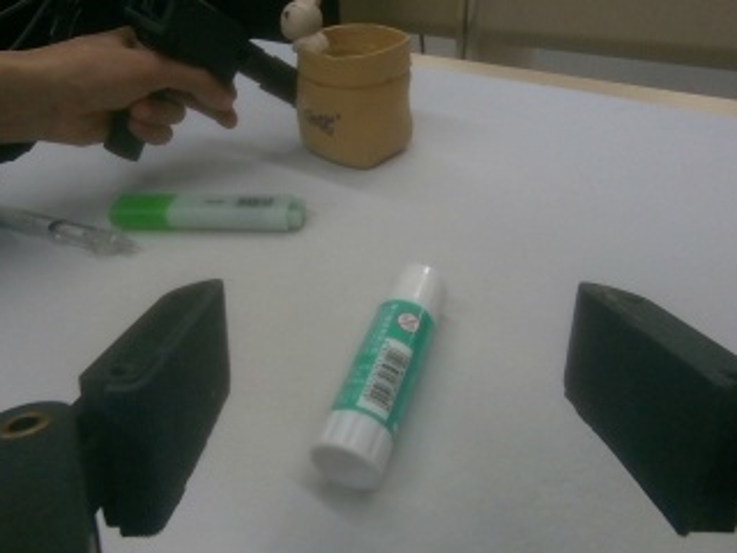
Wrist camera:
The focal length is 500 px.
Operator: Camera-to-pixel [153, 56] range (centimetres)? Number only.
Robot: 28.7
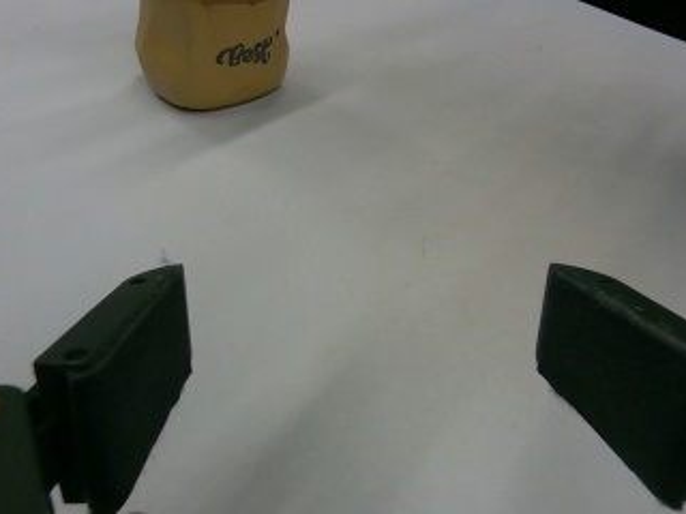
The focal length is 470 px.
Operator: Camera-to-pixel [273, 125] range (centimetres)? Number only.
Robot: 26.2
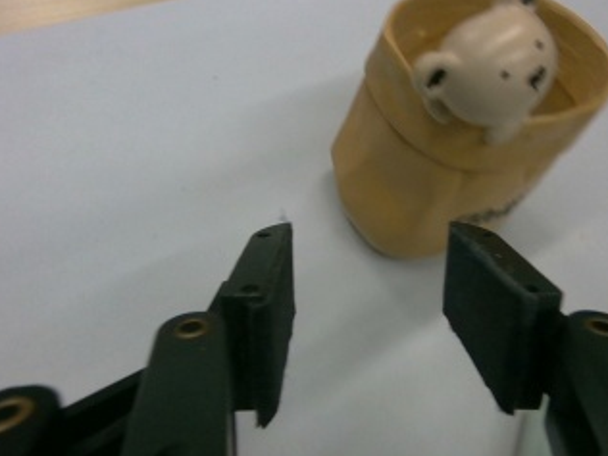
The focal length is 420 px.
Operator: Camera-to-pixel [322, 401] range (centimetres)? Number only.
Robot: 14.6
